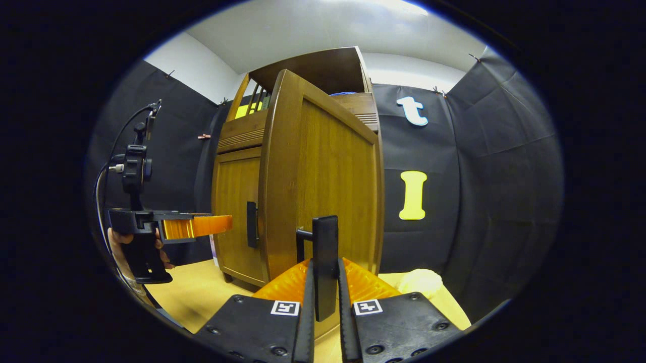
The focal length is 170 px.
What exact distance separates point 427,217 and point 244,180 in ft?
3.121

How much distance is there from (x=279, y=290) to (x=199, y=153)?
132.2 cm

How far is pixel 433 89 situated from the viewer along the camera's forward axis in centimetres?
88.1

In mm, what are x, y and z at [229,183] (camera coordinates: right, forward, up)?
(-311, 468, 7)

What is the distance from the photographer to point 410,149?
0.853 metres

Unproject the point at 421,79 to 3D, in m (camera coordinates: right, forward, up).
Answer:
(0.902, 0.984, 1.117)

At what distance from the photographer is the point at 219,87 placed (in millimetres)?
1428

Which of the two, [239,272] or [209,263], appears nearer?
[239,272]

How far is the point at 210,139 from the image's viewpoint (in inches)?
40.25

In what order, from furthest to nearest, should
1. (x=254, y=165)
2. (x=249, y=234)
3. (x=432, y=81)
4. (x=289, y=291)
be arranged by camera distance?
(x=432, y=81), (x=254, y=165), (x=249, y=234), (x=289, y=291)

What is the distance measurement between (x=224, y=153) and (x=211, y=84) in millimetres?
1874

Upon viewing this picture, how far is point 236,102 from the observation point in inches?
22.22

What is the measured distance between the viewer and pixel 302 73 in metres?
0.659

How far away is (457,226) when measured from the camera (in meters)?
0.730

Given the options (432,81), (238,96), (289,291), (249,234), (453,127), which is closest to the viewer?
(289,291)

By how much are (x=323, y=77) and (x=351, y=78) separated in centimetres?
15.3

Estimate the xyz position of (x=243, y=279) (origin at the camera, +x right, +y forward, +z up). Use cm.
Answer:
(-29.8, 44.3, -38.9)

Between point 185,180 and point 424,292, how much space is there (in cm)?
144.3

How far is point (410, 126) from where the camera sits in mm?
863

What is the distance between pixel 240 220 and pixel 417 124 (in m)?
1.100

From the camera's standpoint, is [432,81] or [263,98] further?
[432,81]

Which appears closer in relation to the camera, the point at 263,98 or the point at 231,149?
the point at 231,149

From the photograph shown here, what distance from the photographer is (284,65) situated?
23.22 inches
